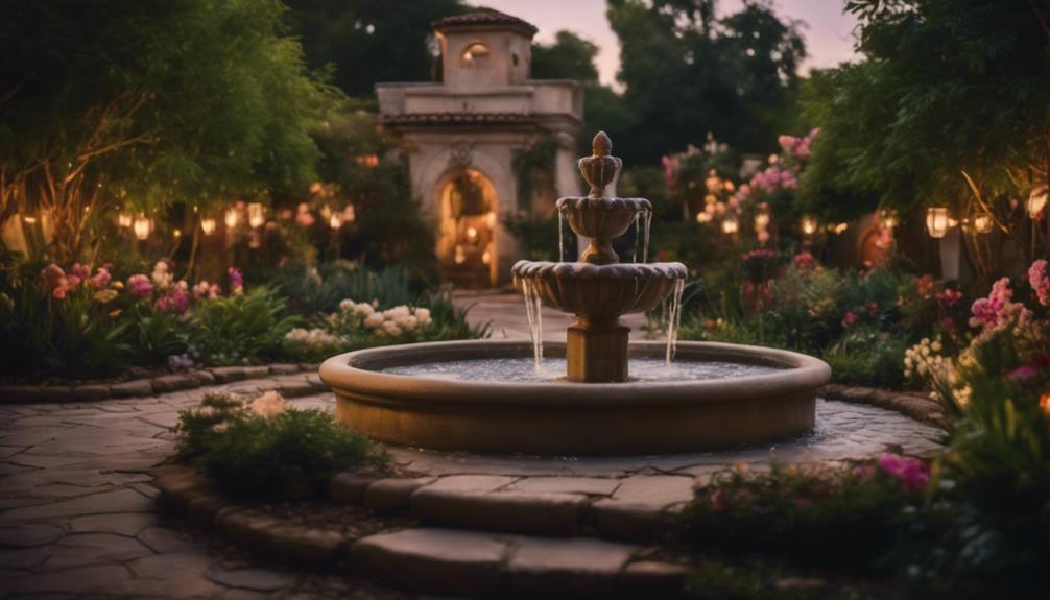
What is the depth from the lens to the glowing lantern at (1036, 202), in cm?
1181.2
